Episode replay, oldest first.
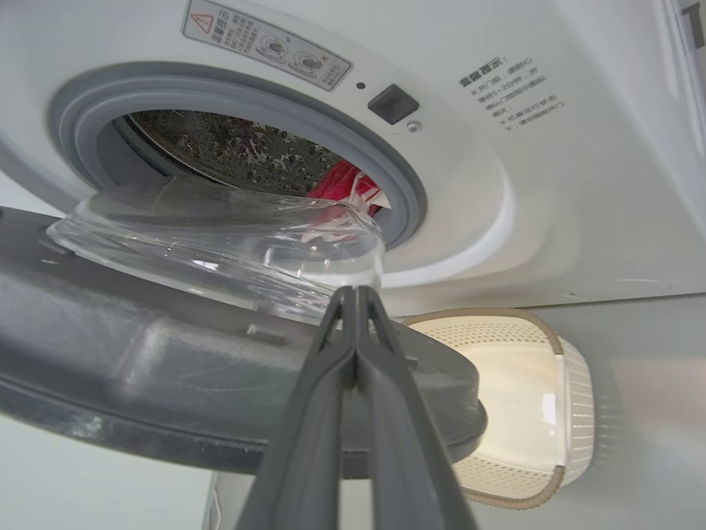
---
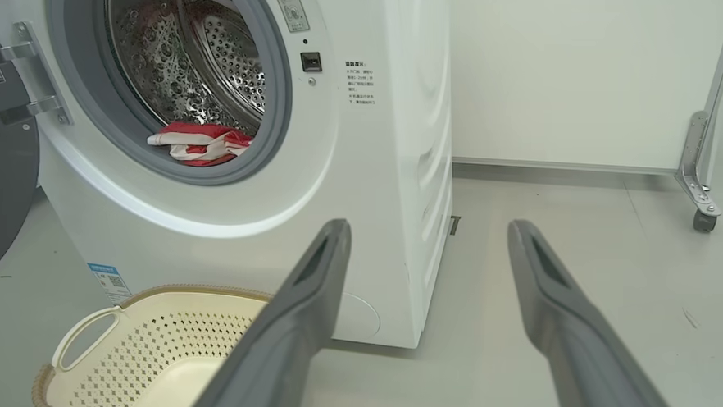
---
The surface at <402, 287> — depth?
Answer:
57.3 cm
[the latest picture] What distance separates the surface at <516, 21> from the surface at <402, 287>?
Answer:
67.8 cm
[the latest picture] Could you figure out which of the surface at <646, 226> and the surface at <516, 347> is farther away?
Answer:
the surface at <646, 226>
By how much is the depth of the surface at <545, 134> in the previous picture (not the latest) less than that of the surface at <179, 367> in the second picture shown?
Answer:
48.6 cm
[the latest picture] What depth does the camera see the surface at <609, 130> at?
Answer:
93.5 cm
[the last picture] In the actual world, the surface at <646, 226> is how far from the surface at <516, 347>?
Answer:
52.0 cm
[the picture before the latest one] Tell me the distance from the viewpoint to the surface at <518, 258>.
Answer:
34.7 cm
